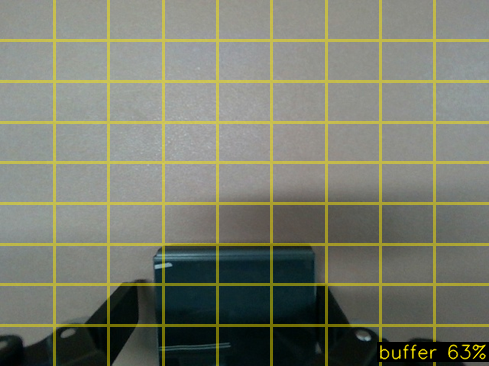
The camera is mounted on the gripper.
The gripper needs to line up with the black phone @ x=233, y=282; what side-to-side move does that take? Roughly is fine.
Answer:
right: 5 mm
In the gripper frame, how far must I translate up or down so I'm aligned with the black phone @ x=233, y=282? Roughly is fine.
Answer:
up: 21 mm
